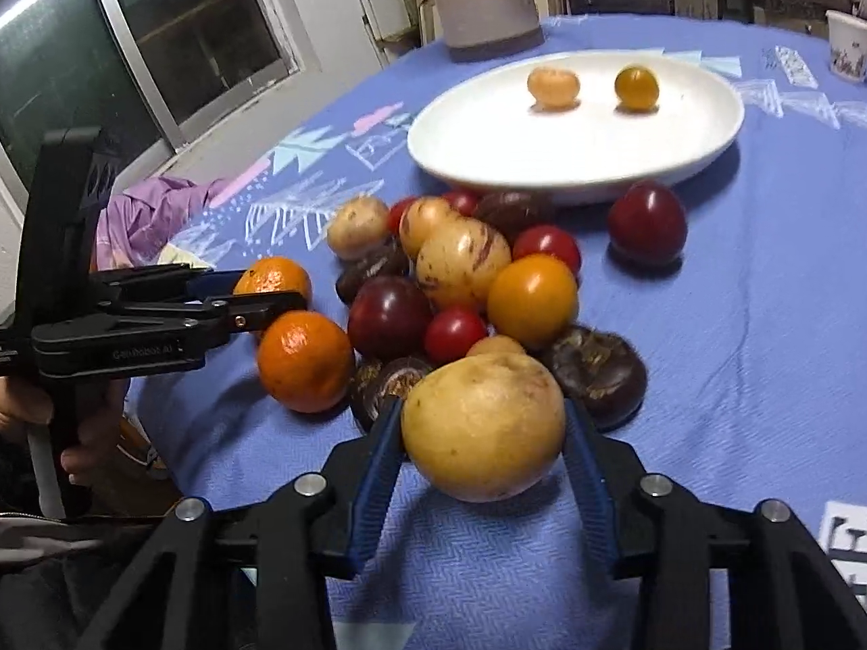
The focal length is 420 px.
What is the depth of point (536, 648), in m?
0.094
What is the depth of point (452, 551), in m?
0.126
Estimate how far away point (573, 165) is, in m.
0.265
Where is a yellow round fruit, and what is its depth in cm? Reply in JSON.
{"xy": [485, 427], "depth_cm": 9.6}
